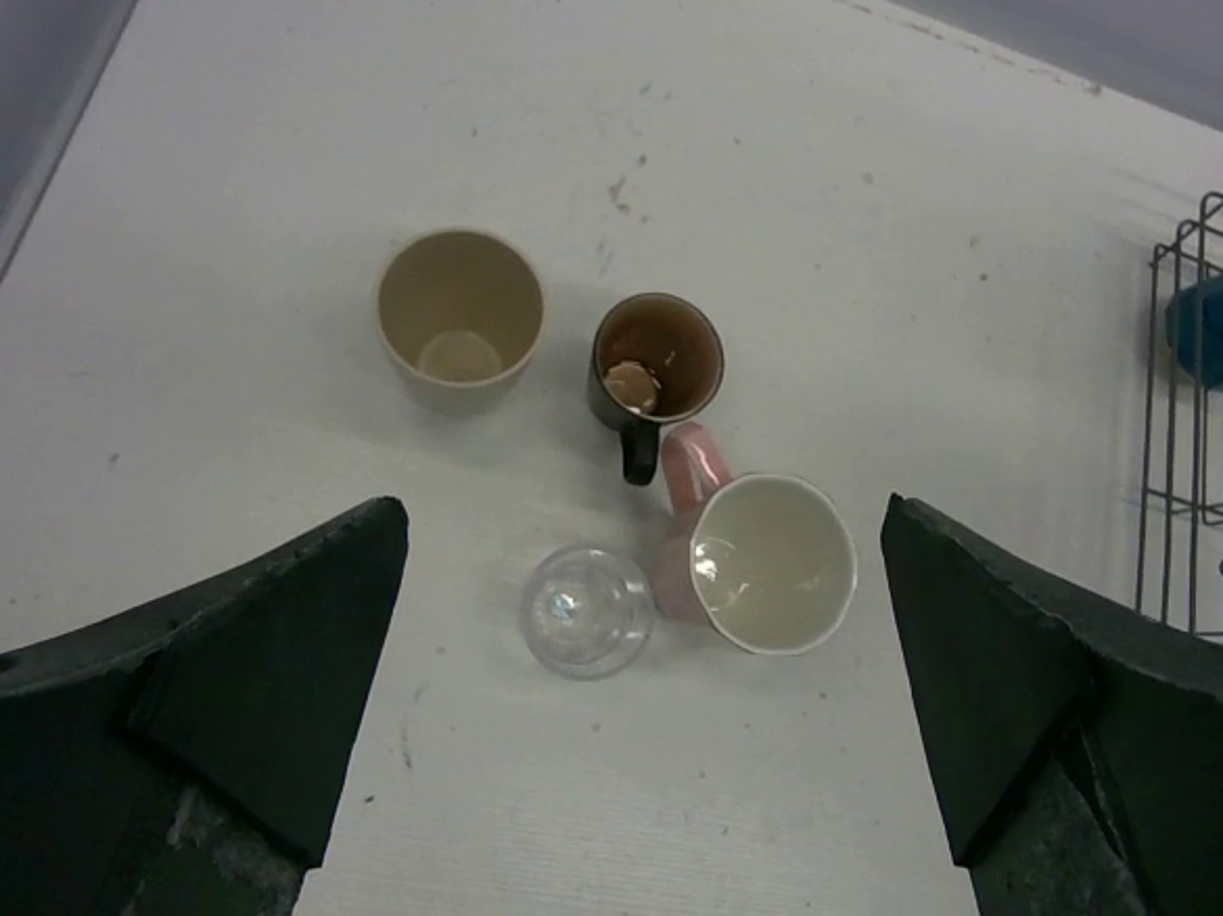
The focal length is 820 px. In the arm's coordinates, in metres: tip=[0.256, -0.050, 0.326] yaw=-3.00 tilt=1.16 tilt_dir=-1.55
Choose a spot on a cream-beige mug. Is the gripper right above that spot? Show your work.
Cream-beige mug: pixel (460, 314)
Where the gripper would land: (509, 633)
Gap right in the image ~ -0.039 m
Gap up in the image ~ 0.169 m
Image right, in the arm's axes = (cos(yaw), sin(yaw)) = (cos(-3.00), sin(-3.00)) = (-0.990, -0.141)
Image up, in the arm's axes = (-sin(yaw), cos(yaw)) = (0.141, -0.990)
Move = gap right * image right + gap up * image up = -0.039 * (-0.990, -0.141) + 0.169 * (0.141, -0.990) = (0.062, -0.162) m
New position = tip + move = (0.256, -0.050) + (0.062, -0.162) = (0.318, -0.212) m
Length of the move = sqrt(0.062**2 + (-0.162)**2) = 0.173 m
Lined up (within 0.02 m)? 0.173 >= 0.02, so no
